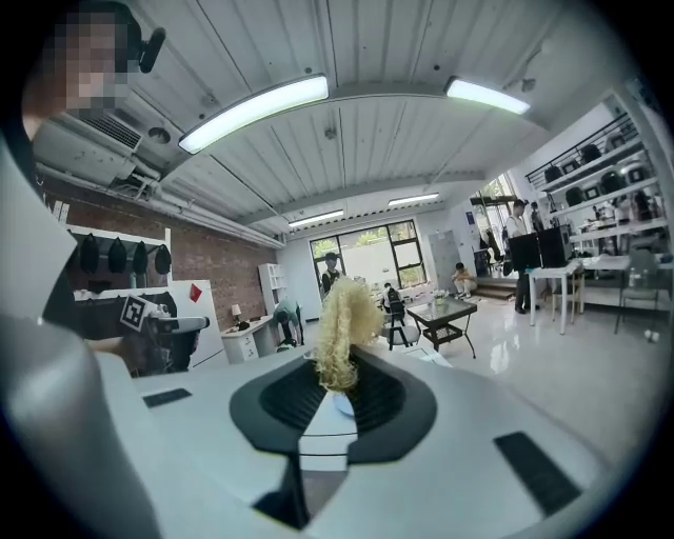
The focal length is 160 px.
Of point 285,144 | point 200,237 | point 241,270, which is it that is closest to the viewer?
point 285,144

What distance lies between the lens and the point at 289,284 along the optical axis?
15.516ft

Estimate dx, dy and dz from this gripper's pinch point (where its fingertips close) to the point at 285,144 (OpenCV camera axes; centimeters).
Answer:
(-59.7, -153.3, 149.0)

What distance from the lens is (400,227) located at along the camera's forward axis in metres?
4.598

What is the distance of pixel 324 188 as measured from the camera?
9.237 feet

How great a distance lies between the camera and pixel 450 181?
2699 mm

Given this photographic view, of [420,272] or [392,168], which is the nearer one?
[392,168]

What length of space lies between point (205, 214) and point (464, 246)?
19.794 ft

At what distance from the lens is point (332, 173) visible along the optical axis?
237.4 centimetres

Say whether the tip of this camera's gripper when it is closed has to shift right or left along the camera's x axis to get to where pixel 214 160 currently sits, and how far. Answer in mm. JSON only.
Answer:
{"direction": "left", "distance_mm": 1438}

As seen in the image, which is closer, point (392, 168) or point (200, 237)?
point (200, 237)

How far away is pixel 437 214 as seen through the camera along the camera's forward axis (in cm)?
419.9

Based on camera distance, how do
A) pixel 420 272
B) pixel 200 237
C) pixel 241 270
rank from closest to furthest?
pixel 200 237 → pixel 241 270 → pixel 420 272

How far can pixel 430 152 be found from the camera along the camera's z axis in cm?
204.3

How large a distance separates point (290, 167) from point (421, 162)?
7.384 feet

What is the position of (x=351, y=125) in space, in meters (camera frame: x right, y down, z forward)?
(0.175, -1.637, 1.478)

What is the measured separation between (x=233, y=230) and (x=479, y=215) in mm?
6384

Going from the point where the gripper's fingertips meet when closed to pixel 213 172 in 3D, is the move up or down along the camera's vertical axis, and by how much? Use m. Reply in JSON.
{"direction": "up", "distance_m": 1.313}

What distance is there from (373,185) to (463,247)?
3.345 m

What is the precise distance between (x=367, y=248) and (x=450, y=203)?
9.391ft

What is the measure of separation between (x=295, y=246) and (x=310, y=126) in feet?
11.849

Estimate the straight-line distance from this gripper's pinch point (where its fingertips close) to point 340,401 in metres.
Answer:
0.622

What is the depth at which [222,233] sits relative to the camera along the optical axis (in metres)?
2.694

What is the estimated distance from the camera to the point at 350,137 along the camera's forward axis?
1.668 meters

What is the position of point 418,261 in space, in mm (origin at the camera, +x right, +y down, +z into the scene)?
(2503, -177, 4519)

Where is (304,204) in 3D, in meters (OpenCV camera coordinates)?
(-0.605, -1.218, 2.946)

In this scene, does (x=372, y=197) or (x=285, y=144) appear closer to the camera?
(x=285, y=144)
